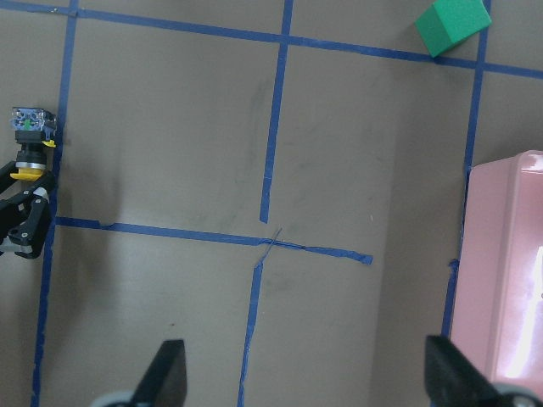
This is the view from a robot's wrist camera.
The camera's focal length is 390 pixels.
Prompt: distance camera the spot at <353, 104>
In centimetres, please. A rough figure will do.
Response: 46 cm.

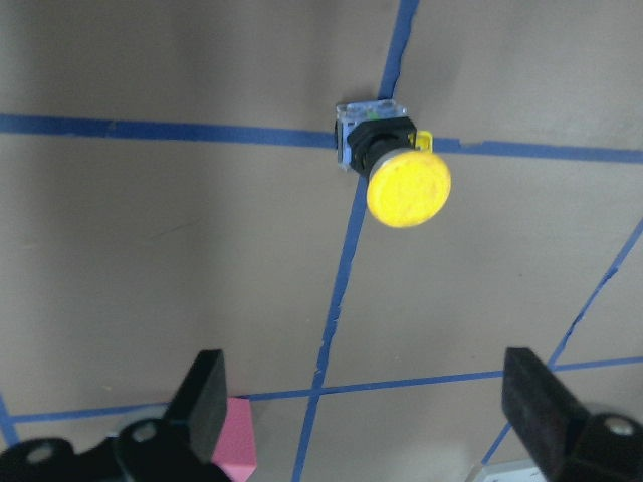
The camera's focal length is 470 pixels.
Prompt: distance camera the spot at <130, 410>
In centimetres, please. A rough figure will do.
Response: 37 cm.

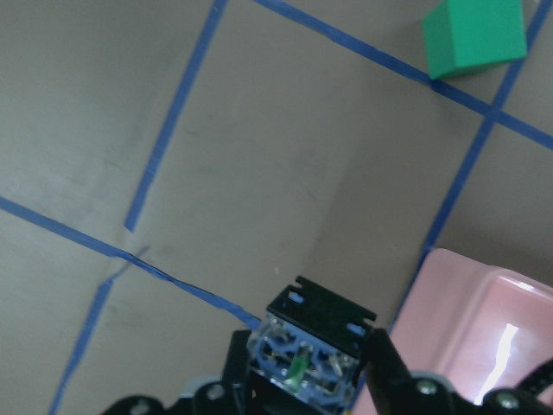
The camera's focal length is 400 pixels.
Prompt: distance camera the spot at <326, 142>
In centimetres, please. A rough figure will do.
Response: 33 cm.

